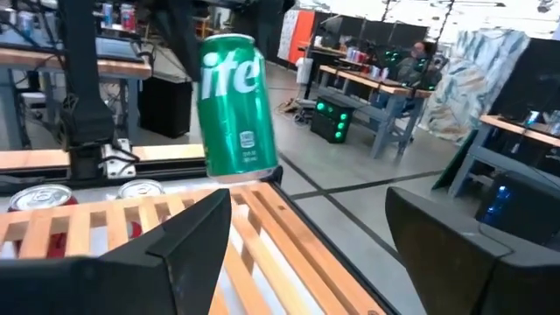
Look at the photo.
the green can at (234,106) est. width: 6.1 centimeters
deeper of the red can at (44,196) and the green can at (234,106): the red can
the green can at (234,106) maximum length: 12.4 centimeters
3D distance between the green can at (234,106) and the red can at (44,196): 27.6 centimeters
